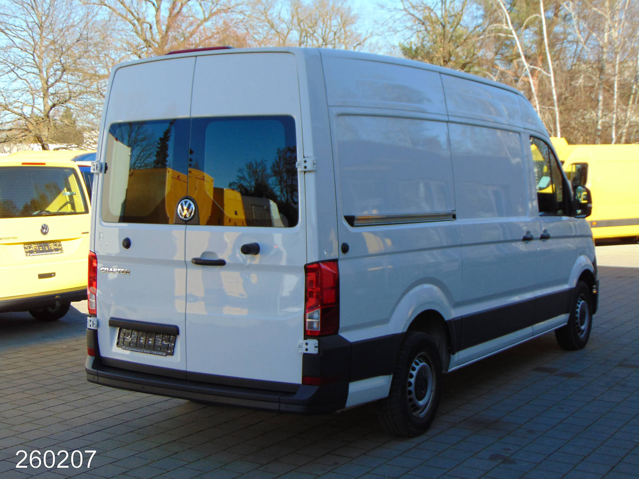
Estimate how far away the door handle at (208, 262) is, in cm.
545.8
